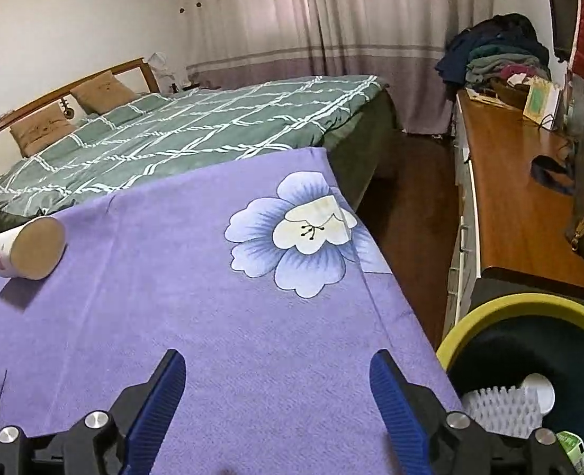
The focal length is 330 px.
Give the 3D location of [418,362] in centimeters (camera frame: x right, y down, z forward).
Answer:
(6.4, 6.1, 14.5)

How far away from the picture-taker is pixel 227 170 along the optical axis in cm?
33.6

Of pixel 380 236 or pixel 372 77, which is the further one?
pixel 372 77

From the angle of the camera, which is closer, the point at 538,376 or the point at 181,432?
the point at 181,432

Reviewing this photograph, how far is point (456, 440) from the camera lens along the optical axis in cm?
6.2

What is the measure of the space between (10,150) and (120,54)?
135.4 cm

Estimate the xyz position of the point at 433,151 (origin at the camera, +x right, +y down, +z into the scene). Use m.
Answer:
(1.106, -0.691, 2.326)

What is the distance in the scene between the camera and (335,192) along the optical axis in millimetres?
279

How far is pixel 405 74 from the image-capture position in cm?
231.3

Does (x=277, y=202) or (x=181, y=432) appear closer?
(x=181, y=432)

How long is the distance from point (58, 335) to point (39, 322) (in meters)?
0.038

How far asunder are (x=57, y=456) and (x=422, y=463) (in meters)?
0.093

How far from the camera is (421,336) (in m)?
0.158

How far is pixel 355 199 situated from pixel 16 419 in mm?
1257

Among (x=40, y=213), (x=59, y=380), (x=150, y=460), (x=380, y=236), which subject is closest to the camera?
(x=150, y=460)

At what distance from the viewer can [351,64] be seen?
2476 millimetres

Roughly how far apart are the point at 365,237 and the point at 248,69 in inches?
123.38

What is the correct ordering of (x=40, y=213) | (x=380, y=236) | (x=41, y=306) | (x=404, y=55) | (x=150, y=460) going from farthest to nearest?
(x=404, y=55) → (x=380, y=236) → (x=40, y=213) → (x=41, y=306) → (x=150, y=460)

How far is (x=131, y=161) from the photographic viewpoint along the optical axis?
1.109 meters

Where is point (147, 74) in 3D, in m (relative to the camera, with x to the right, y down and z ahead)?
(-1.311, -1.570, 2.566)

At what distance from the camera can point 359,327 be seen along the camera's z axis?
0.559 feet

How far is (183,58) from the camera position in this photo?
296.0 cm

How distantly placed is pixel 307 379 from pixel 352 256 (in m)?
0.092
